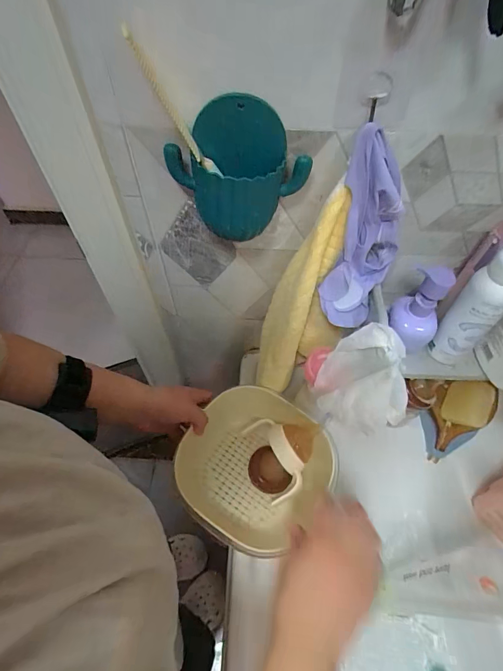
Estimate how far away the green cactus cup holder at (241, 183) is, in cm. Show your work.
Endpoints: (196, 209), (282, 123)
Actual size ≈ 12.3 cm
Size in pixels = sqrt((282 - 196)^2 + (209 - 123)^2) = 122 px
Focal length ≈ 360 px
Distance from the camera = focal length * actual size / size in pixels = 360 * 12.3 / 122 = 36.3 cm
